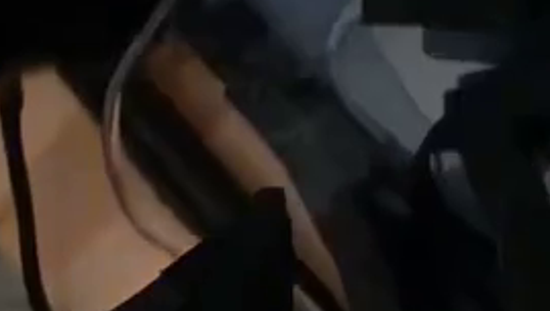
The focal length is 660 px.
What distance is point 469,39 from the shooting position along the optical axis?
0.687ft

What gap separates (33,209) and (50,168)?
0.080 feet

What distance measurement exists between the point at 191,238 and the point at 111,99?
0.062m

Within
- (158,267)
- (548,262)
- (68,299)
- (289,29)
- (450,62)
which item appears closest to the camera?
(548,262)

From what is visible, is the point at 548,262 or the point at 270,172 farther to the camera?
the point at 270,172

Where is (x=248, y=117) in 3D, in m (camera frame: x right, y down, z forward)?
(-0.009, -0.013, 0.228)

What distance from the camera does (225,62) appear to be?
0.234m

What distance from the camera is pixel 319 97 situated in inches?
9.08

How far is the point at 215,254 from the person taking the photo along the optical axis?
0.263 ft

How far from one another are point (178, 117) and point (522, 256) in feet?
0.603

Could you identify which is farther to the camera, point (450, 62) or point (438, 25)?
point (450, 62)

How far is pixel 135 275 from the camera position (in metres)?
0.304

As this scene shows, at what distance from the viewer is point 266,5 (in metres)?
0.238

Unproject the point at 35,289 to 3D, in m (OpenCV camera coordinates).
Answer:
(-0.111, 0.062, 0.326)

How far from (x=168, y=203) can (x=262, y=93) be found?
6.5 centimetres

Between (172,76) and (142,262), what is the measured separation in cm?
9.1

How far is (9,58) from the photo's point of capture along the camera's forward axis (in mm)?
194

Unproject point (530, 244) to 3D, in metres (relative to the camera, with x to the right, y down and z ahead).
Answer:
(0.034, 0.012, 0.087)

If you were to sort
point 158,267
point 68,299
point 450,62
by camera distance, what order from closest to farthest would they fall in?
point 450,62
point 158,267
point 68,299

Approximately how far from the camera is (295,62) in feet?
0.780

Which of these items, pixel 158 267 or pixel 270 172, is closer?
pixel 270 172

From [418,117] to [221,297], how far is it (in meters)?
0.168

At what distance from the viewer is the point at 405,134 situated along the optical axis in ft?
0.753
